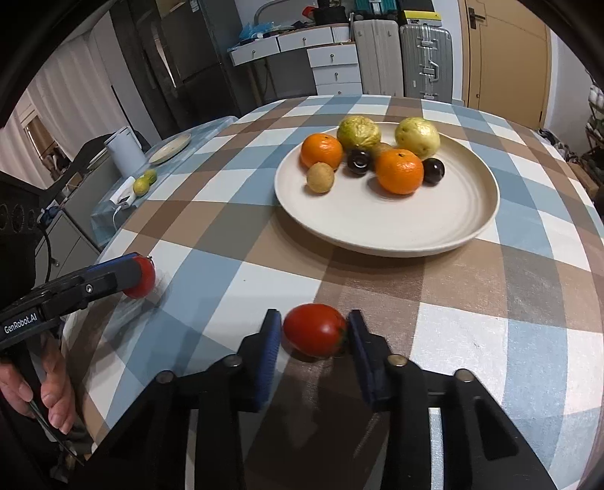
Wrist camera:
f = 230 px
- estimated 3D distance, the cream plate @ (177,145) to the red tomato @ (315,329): 96.0 centimeters
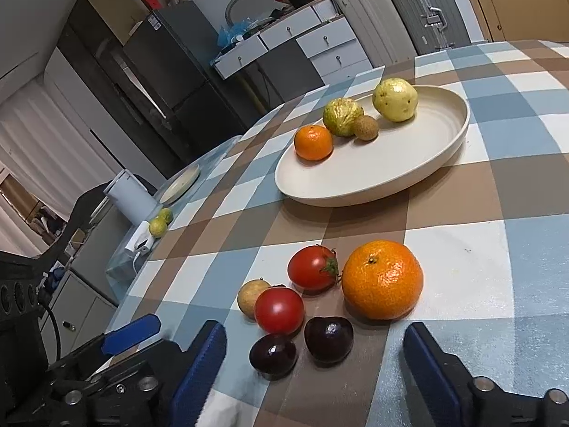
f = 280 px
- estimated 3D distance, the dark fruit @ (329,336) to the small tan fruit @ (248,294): 7.0 centimeters
